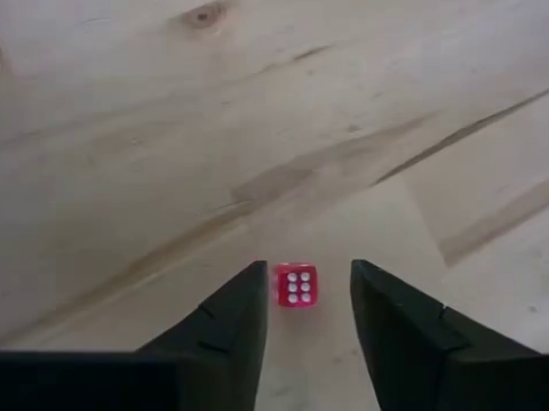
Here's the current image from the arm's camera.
What is the depth value of the surface at x=436, y=160?
Answer: 148 millimetres.
What's the distance from my viewpoint to the surface at x=340, y=378?
Answer: 140 millimetres.
What's the depth to the surface at x=208, y=138?
Answer: 134 millimetres.
When you look at this photo, can you tell me which of the two, the surface at x=26, y=226 or the surface at x=532, y=305, is positioned farther away from the camera that took it?
Answer: The surface at x=532, y=305.
